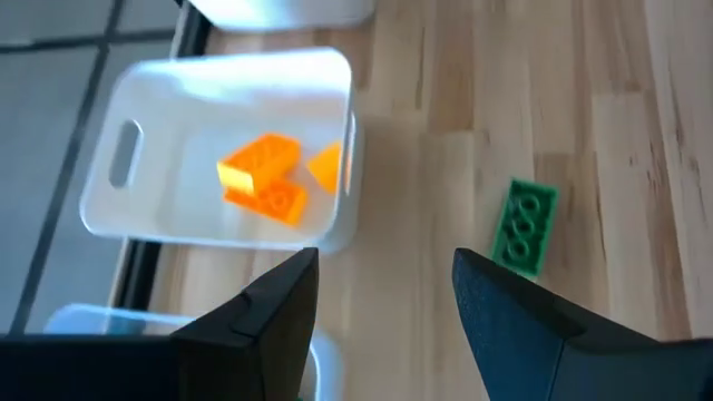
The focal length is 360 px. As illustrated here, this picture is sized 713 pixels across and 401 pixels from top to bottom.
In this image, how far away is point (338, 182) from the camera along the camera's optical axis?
8.75 inches

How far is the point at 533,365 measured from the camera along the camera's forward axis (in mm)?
69

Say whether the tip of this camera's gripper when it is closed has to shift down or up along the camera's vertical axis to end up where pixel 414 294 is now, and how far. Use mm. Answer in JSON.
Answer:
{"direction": "down", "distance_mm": 49}

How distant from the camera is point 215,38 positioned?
1.271 ft

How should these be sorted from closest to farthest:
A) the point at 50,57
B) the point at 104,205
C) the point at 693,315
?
the point at 693,315
the point at 104,205
the point at 50,57

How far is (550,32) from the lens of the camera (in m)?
0.304

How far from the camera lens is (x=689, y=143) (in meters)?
0.257

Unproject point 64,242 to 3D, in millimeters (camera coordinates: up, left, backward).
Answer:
(-153, 1179, -1428)

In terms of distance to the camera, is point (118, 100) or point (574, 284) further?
point (118, 100)

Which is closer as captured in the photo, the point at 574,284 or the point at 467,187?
the point at 574,284

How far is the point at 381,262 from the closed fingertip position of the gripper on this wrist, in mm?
176

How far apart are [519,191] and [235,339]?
243 mm

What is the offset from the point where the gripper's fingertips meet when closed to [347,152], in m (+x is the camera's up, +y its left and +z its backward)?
(0.053, 0.018, -0.124)

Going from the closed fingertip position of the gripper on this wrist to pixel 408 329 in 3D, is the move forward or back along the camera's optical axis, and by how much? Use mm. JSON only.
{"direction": "forward", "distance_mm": 156}

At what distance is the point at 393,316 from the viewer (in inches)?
10.65

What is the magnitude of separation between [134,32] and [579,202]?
6.764 feet

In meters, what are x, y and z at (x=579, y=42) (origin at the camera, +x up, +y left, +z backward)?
(0.133, -0.183, -0.295)

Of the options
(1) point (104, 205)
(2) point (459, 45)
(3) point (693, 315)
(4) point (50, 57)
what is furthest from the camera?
(4) point (50, 57)

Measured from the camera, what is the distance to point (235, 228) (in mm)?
316

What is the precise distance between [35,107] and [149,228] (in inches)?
79.21

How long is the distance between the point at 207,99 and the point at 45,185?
1719 millimetres

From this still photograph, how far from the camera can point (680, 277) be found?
0.236 meters

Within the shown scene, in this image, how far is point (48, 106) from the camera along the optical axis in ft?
5.544

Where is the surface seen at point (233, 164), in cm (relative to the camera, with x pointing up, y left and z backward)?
(3.0, 9.5, -27.2)

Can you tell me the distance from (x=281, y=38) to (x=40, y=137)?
1878 millimetres

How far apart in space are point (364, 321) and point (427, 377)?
0.192 feet
